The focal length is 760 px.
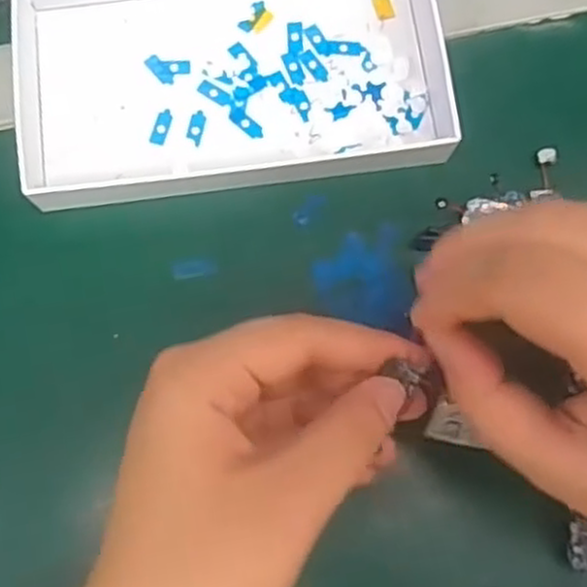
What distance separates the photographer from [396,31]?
0.33 m

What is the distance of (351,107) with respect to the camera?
0.32m

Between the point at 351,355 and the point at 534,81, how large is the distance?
0.559ft

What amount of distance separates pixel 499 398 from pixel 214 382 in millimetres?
82

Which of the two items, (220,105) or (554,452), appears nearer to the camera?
(554,452)

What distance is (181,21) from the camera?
328mm

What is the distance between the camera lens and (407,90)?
324 millimetres

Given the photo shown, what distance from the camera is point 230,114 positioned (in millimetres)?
321

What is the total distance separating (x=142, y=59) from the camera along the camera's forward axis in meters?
0.33

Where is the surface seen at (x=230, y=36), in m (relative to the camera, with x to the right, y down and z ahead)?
(-0.028, -0.115, 0.327)

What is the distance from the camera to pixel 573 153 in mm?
319

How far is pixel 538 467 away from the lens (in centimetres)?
21.9

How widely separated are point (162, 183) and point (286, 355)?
0.393 feet

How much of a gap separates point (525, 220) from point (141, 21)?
204 millimetres

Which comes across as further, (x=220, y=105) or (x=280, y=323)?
(x=220, y=105)

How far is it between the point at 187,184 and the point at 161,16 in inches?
3.14

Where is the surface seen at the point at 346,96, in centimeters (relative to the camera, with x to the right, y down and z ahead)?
(2.3, -8.6, 32.3)

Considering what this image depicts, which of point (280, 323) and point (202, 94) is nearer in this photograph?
point (280, 323)

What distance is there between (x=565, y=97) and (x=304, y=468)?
0.687 ft

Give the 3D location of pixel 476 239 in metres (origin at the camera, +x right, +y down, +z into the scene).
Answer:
(0.051, -0.016, 0.213)

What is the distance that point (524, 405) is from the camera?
221 mm
